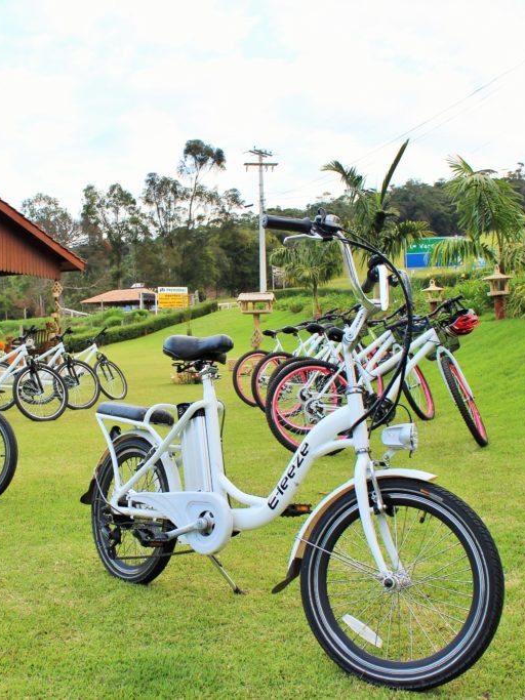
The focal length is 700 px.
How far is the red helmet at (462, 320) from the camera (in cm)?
478.5
